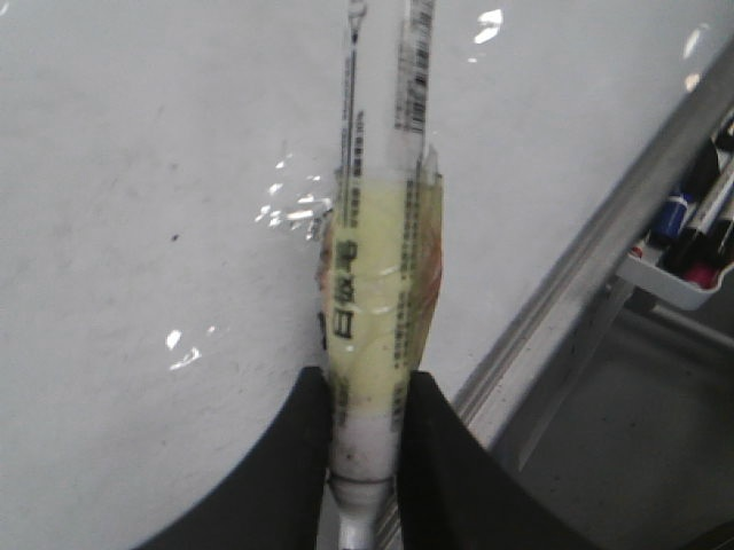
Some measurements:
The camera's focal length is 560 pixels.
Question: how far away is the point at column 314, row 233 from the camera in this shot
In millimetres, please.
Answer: 157 millimetres

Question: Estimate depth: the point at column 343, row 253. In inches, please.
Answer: 3.9 inches

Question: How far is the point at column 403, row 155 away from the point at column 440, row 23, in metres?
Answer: 0.117 metres

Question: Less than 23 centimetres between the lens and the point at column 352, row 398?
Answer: yes

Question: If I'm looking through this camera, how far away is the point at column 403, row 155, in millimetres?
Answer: 98 millimetres

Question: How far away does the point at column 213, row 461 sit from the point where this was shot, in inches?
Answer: 5.5 inches

